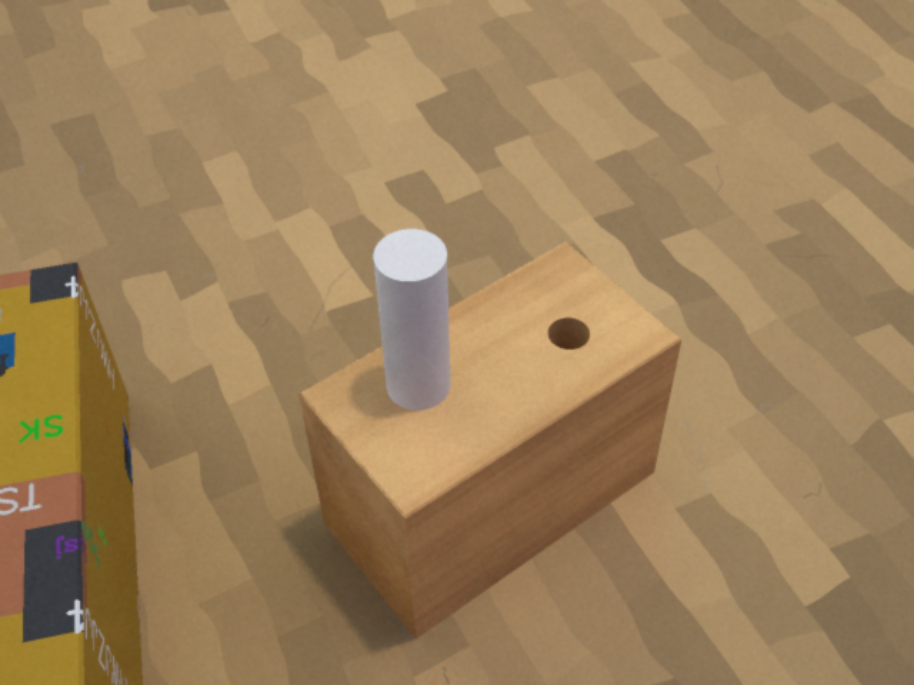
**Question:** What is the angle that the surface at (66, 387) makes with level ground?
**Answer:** 0°.

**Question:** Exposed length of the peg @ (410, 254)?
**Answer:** 4 cm.

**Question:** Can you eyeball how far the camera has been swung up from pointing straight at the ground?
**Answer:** 40°.

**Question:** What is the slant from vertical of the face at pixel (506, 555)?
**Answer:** 0°.

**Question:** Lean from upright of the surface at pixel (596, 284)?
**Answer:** 90°.

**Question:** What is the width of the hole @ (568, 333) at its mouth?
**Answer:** 1 cm.

